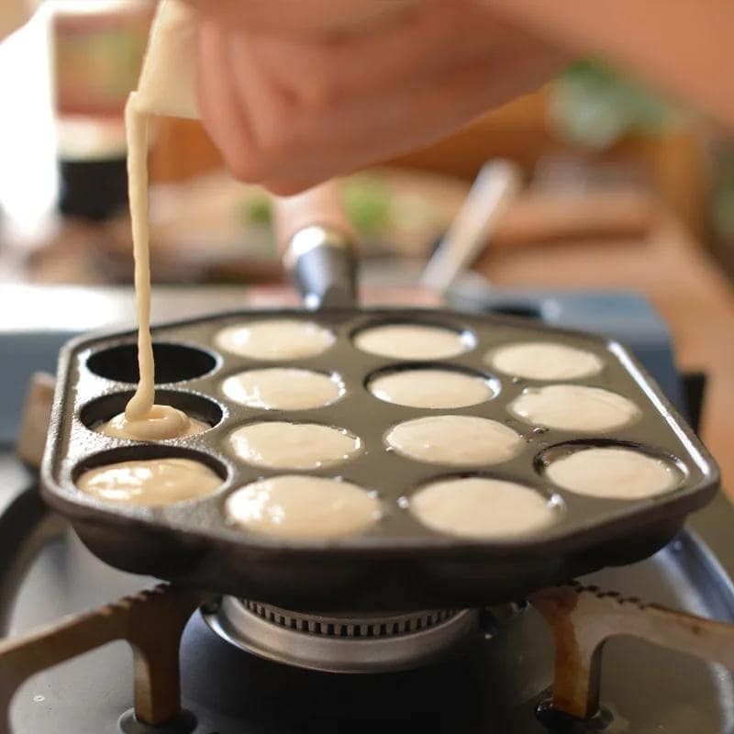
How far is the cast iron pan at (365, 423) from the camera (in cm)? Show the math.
Edge pixels: (42, 461), (714, 461)
Physical size ≈ 17.7 cm
Size in the image = 714 − 42 = 672 px
Focal length ≈ 1890 px
Depth = focal length × physical size / size in the image = 1890 × 17.7 / 672 = 49.8 cm
